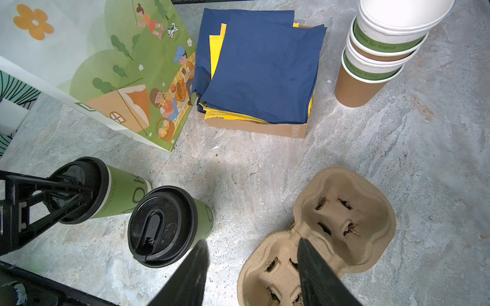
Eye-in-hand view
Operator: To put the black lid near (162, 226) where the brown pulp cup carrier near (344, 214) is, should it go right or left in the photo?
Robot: right
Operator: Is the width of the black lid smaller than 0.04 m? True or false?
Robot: false
